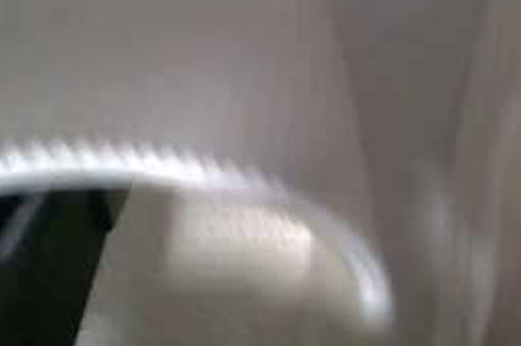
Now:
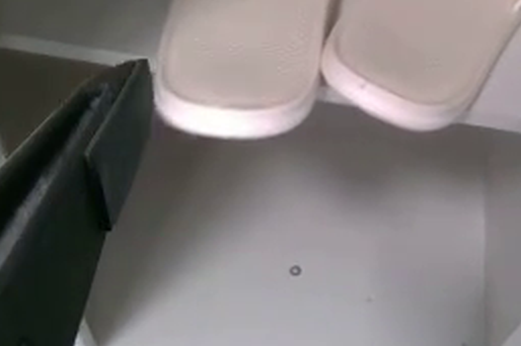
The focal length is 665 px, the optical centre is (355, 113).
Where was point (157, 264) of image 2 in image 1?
out of view
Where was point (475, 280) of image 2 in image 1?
out of view
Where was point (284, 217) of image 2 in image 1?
out of view
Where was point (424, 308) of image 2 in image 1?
out of view
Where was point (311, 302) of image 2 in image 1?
out of view
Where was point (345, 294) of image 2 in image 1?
out of view
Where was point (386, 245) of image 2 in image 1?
out of view
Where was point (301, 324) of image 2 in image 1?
out of view
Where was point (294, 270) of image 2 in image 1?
out of view
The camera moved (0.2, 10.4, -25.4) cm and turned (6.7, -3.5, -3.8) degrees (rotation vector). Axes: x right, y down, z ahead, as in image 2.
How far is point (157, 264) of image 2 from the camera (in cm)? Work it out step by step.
In image 1: out of view, so can't triangulate
Estimated depth ≈ 43.2 cm
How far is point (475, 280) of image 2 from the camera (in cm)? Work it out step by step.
In image 1: out of view, so can't triangulate
Estimated depth ≈ 44.1 cm
